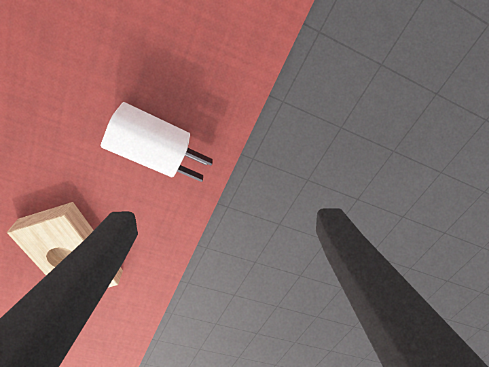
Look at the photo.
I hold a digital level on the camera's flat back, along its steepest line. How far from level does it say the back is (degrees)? ~32 deg
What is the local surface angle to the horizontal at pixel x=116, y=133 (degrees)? ~1 deg
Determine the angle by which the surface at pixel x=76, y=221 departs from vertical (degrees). ~0 deg
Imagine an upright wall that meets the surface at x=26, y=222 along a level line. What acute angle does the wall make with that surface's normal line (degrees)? ~90 deg
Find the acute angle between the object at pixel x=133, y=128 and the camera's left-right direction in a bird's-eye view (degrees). ~29 deg
